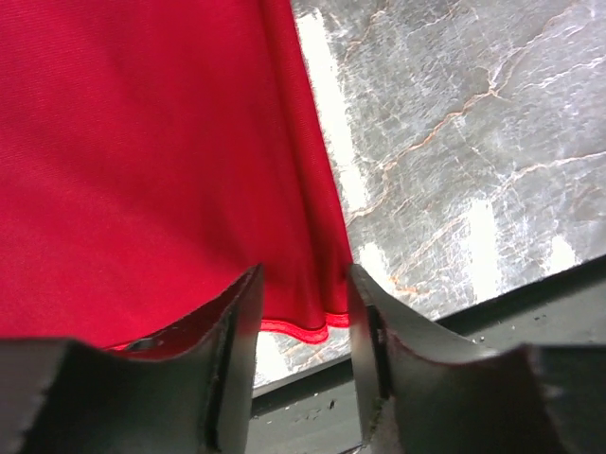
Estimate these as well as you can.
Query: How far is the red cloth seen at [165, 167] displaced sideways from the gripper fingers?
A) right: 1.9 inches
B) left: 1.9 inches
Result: B) left: 1.9 inches
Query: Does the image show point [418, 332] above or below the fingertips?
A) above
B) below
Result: B) below
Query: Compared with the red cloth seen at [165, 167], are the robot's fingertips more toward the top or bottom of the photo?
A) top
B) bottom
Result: B) bottom
